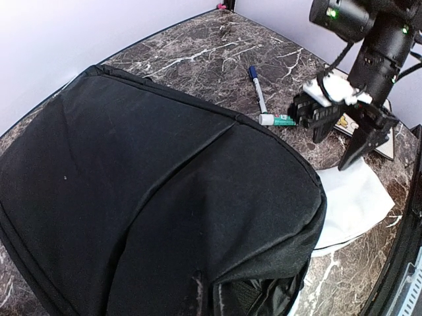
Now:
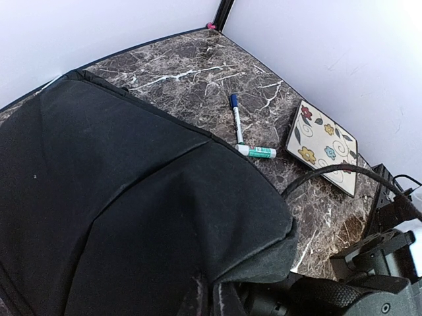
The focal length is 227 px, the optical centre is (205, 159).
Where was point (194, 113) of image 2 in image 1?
[213, 89]
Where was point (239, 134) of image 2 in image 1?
[262, 104]
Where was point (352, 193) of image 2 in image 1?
[391, 156]
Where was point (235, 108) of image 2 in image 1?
[255, 79]
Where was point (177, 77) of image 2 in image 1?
[191, 58]
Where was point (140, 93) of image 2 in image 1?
[155, 78]
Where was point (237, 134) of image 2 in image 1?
[260, 105]
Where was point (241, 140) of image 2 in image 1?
[264, 110]
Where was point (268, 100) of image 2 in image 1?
[289, 68]
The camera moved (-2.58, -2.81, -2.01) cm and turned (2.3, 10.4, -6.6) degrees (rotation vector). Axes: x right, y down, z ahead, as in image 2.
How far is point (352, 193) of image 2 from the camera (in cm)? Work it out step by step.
In image 1: (391, 156)
Lens distortion: too large to triangulate
Depth: about 43.6 cm
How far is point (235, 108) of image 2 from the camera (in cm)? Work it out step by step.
In image 1: (255, 79)
Lens distortion: too large to triangulate
Depth: about 47.6 cm
